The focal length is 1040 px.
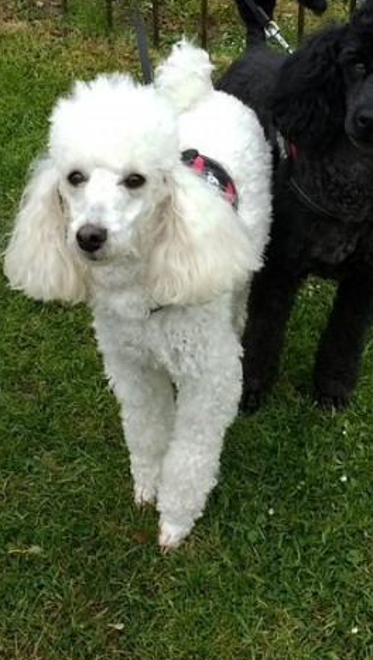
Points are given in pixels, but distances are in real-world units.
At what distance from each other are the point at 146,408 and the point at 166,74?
0.86 m

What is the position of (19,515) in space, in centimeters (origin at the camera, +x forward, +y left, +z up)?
(267, 41, -45)

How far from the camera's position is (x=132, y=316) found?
7.26ft

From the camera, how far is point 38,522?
2.65m

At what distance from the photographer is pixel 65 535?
262 cm

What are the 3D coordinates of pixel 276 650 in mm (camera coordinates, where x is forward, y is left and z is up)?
(2366, -200, -700)

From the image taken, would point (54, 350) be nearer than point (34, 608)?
No

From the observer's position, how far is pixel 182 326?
2.28m

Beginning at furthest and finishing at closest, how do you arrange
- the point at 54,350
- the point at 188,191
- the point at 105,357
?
1. the point at 54,350
2. the point at 105,357
3. the point at 188,191

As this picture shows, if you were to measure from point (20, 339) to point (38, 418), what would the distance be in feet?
1.10

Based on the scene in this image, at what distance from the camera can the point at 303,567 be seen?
99.9 inches

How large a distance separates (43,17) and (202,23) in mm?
847

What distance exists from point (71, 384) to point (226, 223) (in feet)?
3.51

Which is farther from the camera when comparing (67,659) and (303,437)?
(303,437)

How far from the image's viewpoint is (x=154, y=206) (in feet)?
6.70

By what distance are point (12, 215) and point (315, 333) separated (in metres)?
1.17

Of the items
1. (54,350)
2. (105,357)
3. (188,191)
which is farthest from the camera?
(54,350)

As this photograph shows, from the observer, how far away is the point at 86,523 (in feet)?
8.67

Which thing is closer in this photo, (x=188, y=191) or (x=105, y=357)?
(x=188, y=191)

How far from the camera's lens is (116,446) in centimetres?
283

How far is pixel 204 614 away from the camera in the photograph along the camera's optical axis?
2431 mm

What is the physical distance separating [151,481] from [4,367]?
65 centimetres

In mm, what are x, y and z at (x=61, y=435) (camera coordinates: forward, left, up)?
(2862, 333, -277)
